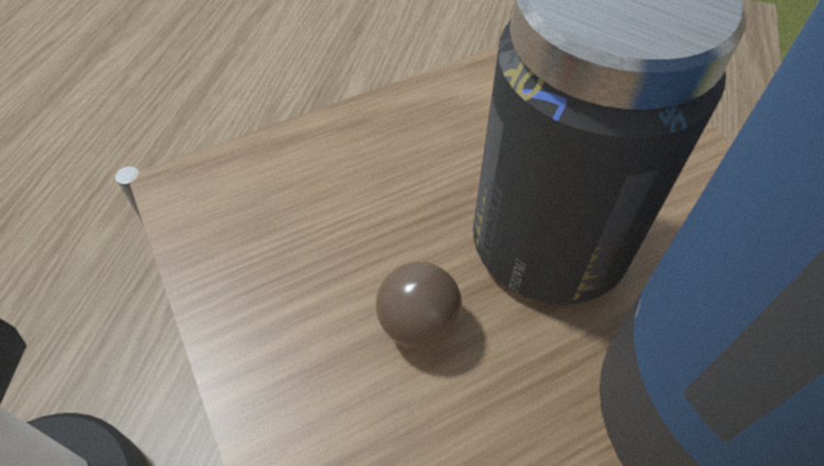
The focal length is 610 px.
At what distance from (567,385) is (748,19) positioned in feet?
2.06

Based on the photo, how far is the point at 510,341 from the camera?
0.713 ft

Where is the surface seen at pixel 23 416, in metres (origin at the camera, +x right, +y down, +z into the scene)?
(-0.263, 0.124, 0.414)

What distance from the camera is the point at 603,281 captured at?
211 millimetres

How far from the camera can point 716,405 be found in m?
0.14

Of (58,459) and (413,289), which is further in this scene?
(58,459)

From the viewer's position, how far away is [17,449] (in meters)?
0.28

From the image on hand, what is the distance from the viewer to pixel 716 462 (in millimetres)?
147

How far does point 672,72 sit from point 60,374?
44.6 cm

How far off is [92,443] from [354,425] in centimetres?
25.1

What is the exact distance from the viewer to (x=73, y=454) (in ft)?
1.14

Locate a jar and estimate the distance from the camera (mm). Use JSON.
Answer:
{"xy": [593, 134], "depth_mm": 152}

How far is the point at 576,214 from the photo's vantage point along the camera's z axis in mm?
177

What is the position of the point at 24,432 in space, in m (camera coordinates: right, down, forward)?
(-0.188, 0.097, 0.298)

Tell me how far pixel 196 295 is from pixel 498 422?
119 mm

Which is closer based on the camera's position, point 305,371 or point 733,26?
point 733,26

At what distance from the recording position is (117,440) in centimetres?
37.1

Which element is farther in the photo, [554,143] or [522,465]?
[522,465]
